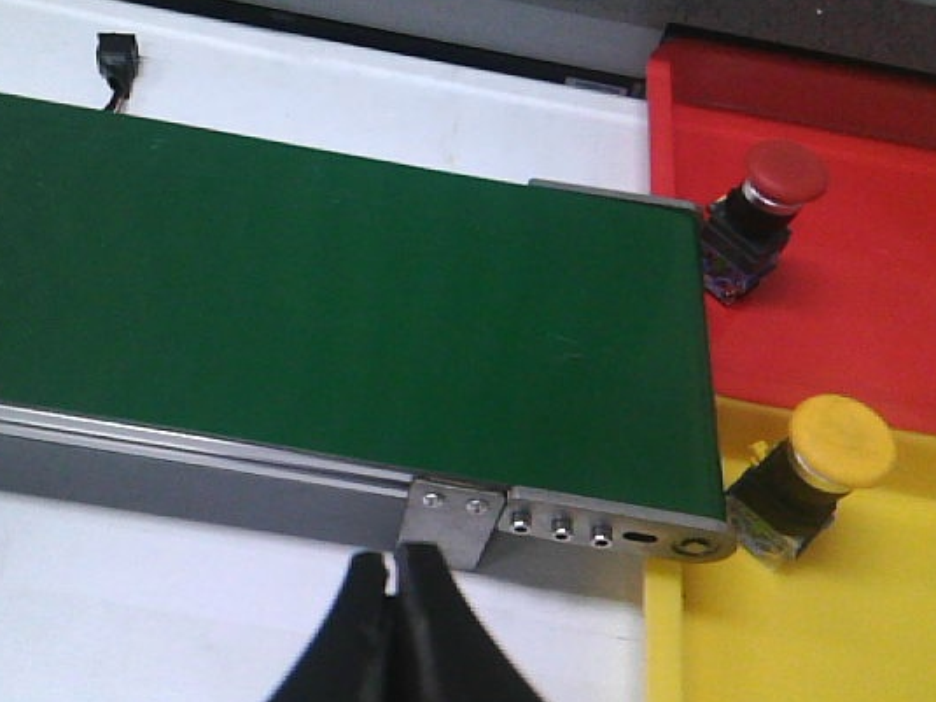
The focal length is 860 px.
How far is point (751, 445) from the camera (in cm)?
38.6
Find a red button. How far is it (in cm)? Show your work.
Location: (786, 172)
Endpoints: (747, 172), (826, 172)
Span in the image = 826 - 747 = 79 px
True span ≈ 3.6 cm
Distance = focal length * true span / span in the image = 860 * 3.6 / 79 = 39.2 cm
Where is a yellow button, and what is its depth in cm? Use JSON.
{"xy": [840, 440], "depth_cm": 30.9}
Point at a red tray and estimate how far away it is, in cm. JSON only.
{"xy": [852, 317], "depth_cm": 44.4}
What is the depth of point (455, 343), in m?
0.326
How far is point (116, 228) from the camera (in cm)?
33.9
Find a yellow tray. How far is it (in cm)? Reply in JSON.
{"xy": [802, 680], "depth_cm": 33.5}
